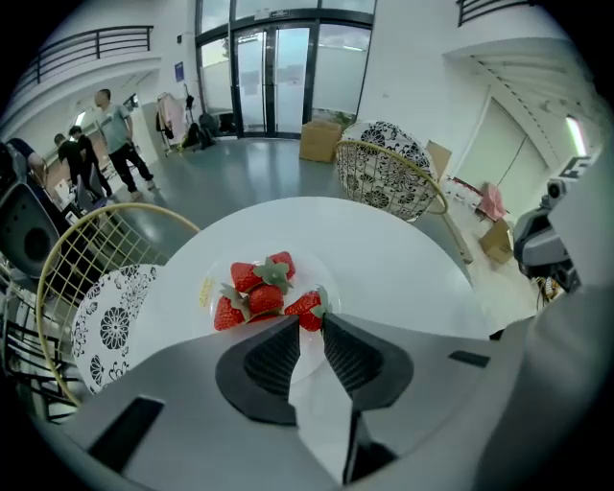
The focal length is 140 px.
Operator: Estimate how far from the lens the spot at pixel x=280, y=272 is.
Robot: 13.3 cm
Operator: Point to the clamped strawberry, then give the depth in cm.
Robot: x=308, y=310, 11.3 cm
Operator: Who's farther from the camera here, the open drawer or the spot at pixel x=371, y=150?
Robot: can't see any open drawer
